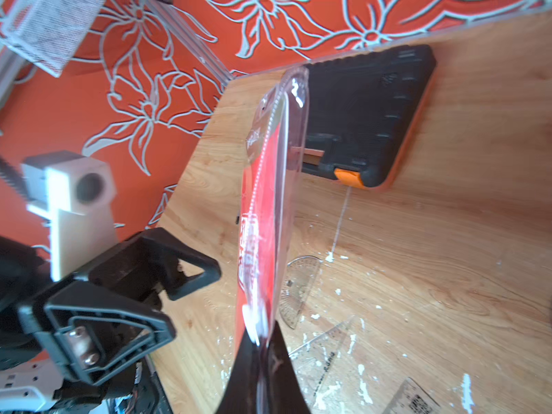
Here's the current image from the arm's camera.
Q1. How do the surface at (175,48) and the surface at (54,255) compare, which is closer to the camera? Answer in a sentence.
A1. In the comparison between the surface at (175,48) and the surface at (54,255), the closer to the camera is the surface at (54,255).

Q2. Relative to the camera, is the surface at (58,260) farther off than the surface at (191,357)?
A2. no

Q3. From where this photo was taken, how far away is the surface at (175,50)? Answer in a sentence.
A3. The image puts the surface at (175,50) at a depth of 0.68 m.

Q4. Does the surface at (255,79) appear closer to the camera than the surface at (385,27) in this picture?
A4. no

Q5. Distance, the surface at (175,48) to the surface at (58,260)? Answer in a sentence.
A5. Taking depth into account, the surface at (175,48) and the surface at (58,260) are 0.72 m apart.

